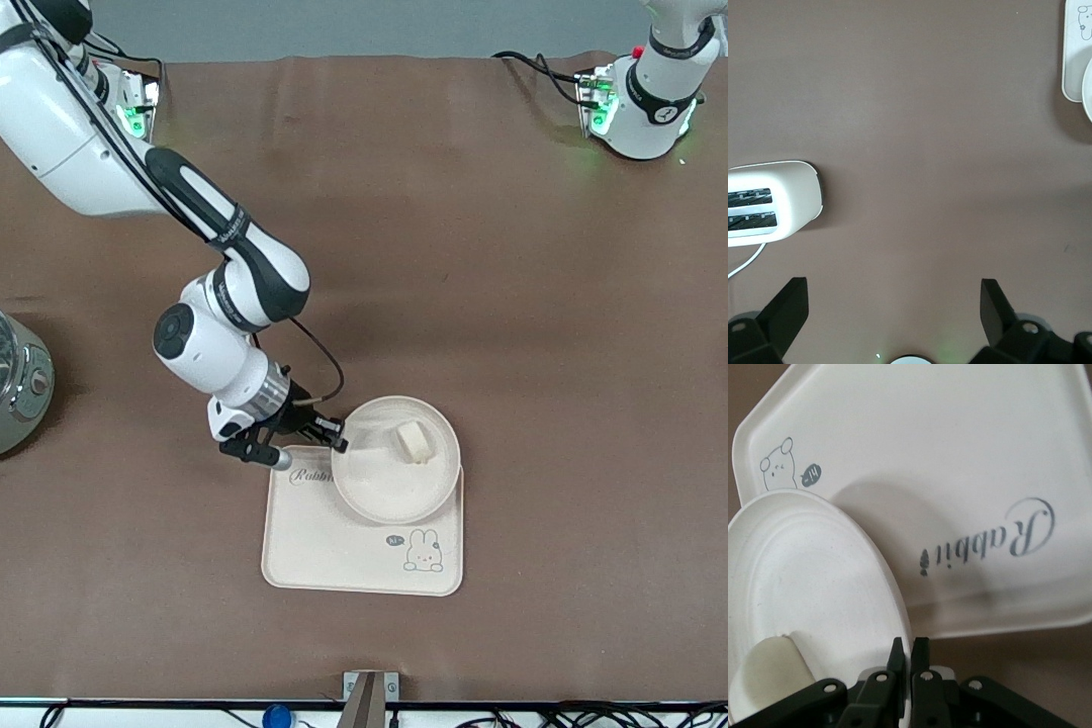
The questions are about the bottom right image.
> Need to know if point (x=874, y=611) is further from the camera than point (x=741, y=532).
Nope.
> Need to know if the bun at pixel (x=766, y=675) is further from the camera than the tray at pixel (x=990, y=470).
Yep.
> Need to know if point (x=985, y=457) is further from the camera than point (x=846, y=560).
Nope.
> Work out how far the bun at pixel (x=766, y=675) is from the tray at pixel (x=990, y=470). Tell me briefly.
Best guess: 0.179 meters.
